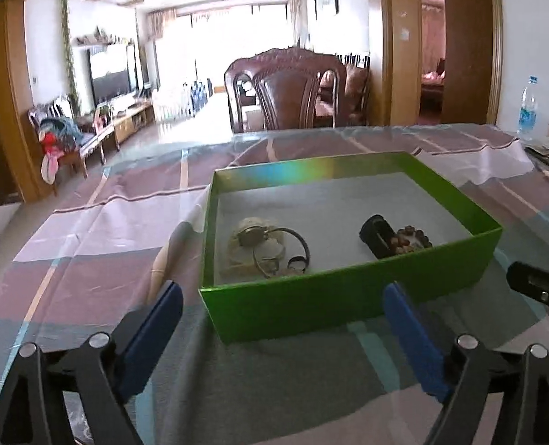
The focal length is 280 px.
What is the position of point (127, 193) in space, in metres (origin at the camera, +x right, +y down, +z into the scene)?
(-0.278, -0.051, 0.480)

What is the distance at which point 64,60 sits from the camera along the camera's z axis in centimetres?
241.4

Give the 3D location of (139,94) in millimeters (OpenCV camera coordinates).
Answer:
(-2529, -2346, 4432)

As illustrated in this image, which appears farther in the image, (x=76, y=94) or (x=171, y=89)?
(x=171, y=89)

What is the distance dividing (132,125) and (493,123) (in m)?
4.288

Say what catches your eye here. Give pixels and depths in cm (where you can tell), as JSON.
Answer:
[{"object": "brown bead bracelet", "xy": [397, 239]}, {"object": "wooden chair", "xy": [287, 95], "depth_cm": 95.4}, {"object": "green box", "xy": [328, 306], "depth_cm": 21.1}, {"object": "plaid cloth", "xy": [98, 237], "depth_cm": 37.0}]

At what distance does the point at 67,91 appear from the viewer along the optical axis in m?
2.626

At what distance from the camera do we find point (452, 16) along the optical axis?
2031 millimetres

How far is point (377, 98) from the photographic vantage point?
2.155 m

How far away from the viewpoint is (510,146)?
1.870 feet

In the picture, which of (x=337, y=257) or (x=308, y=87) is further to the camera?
(x=308, y=87)

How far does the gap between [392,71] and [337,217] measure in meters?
2.082

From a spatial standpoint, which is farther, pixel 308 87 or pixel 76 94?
pixel 76 94

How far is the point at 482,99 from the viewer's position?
2.110 m

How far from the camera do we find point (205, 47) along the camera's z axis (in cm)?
467.7

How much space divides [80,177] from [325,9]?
13.175 feet

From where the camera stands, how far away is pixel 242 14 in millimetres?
4388

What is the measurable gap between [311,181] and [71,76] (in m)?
3.950
